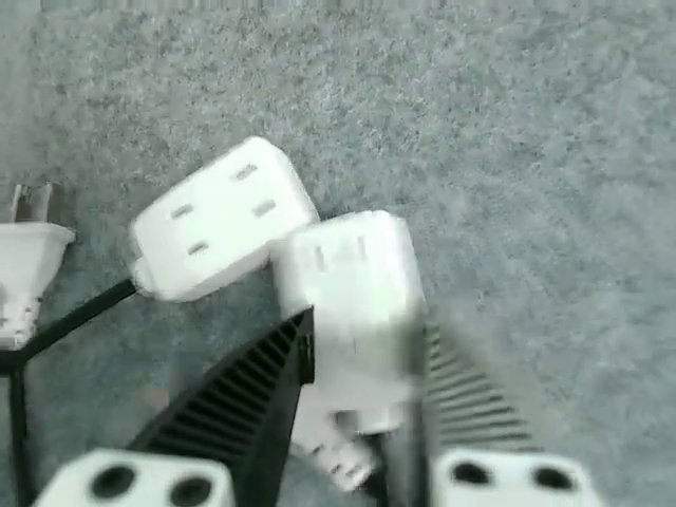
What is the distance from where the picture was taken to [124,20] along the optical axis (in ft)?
0.48

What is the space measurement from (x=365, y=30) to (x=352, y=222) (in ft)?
0.18

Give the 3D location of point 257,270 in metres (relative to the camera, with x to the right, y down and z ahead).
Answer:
(-0.023, 0.005, 0.133)

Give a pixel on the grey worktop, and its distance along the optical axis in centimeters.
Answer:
(507, 127), 12.6 centimeters

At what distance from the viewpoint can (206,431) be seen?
87 millimetres

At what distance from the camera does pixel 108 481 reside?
2.91 inches

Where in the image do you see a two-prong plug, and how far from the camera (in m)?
(26, 264), 0.140 m

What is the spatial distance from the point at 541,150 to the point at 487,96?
0.02 m

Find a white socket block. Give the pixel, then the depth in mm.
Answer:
[355, 279], 120 mm

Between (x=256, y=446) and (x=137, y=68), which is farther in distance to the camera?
(x=137, y=68)

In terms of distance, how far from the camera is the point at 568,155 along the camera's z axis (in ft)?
0.40

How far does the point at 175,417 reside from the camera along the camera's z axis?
89 millimetres

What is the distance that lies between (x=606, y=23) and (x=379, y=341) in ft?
0.33

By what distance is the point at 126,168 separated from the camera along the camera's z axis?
0.14 metres

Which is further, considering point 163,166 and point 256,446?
point 163,166

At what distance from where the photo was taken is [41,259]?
14.1 centimetres

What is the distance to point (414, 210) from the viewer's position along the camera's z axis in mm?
128

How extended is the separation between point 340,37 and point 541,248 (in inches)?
3.14

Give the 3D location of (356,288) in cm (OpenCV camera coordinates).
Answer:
(0.5, 0.9, 11.9)

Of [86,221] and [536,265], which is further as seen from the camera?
[86,221]
